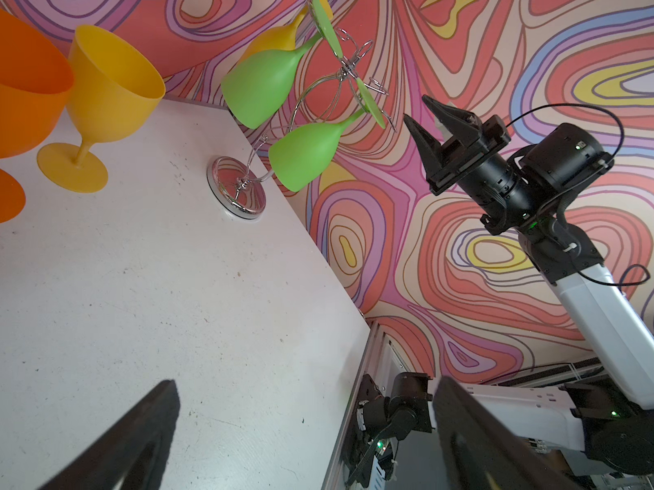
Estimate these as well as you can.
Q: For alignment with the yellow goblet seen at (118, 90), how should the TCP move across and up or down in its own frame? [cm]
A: The gripper should go 17.8 centimetres to the left and 9.0 centimetres up.
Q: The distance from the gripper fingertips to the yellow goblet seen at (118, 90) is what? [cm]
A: The gap is 31.5 centimetres.
